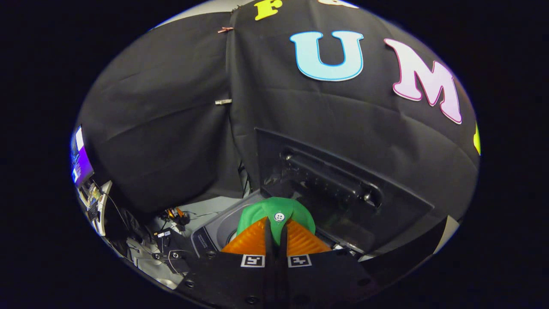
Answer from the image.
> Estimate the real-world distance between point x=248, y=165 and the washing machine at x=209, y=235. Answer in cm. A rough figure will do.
76cm.
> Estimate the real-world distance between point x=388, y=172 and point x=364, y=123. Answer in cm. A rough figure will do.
25cm.
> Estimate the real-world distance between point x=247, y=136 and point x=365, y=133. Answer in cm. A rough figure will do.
70cm.
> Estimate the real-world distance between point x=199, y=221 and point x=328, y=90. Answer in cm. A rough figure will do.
137cm.
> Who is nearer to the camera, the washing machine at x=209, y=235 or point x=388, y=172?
The washing machine at x=209, y=235.
